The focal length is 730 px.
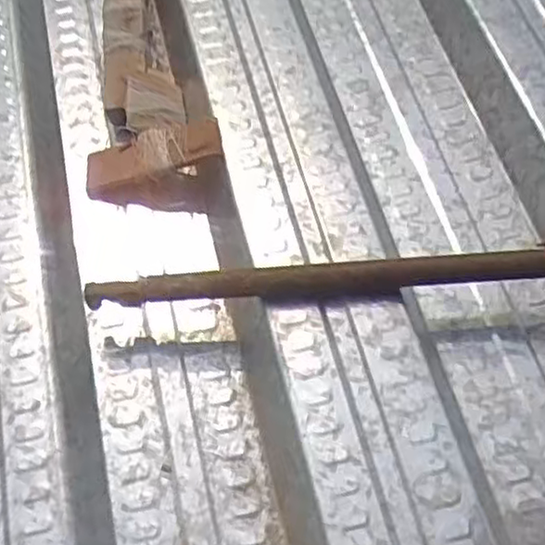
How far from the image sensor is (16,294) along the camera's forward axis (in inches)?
26.90

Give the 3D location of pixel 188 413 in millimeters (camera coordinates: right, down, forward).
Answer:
(-79, 133, 681)

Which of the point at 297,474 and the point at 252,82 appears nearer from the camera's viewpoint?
the point at 297,474

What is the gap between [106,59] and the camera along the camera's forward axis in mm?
878

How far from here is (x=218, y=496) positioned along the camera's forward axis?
64.2cm

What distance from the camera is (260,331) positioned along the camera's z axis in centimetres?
68.0

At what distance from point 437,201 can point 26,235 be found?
42.7 centimetres

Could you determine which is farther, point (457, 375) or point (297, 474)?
point (457, 375)

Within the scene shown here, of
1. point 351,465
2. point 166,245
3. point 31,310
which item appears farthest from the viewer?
point 166,245

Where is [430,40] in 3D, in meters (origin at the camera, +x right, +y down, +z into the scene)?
(0.193, -0.283, 0.907)

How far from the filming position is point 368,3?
3.084 ft

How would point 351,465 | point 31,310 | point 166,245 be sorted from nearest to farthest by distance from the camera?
point 351,465, point 31,310, point 166,245

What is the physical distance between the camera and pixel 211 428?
0.67m

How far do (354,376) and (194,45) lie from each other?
1.478ft

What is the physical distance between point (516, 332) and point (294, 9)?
1.536ft

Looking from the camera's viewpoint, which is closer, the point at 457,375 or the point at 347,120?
the point at 457,375

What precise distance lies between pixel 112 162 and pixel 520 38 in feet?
1.56

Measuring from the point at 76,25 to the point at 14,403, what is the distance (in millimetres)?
537

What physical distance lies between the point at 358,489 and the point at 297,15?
0.58 meters

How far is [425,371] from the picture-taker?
63.6 centimetres

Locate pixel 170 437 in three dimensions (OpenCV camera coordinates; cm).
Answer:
(-9.5, 15.2, 66.9)

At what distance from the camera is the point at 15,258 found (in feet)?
2.30

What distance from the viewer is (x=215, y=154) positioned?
0.76 m
